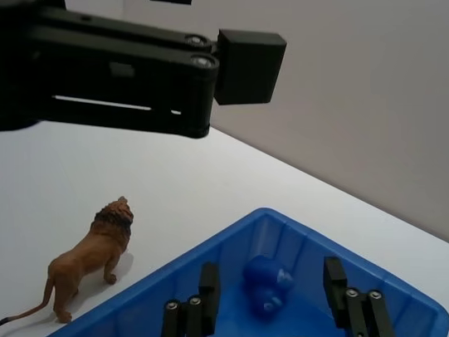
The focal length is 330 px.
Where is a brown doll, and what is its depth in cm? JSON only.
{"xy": [85, 256], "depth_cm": 25.6}
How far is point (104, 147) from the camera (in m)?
0.497
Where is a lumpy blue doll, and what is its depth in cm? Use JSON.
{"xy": [265, 285], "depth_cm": 28.6}
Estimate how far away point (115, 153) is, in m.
0.490
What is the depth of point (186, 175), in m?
0.474
